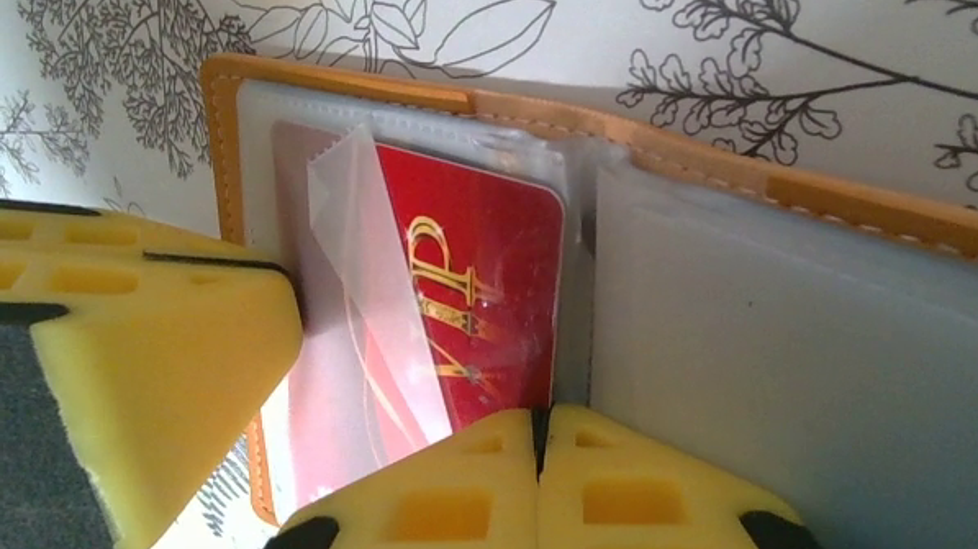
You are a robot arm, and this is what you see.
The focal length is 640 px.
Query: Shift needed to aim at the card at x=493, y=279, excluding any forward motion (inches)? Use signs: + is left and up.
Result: (+0.2, +1.0)
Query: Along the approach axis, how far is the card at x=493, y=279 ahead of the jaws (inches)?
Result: 0.2
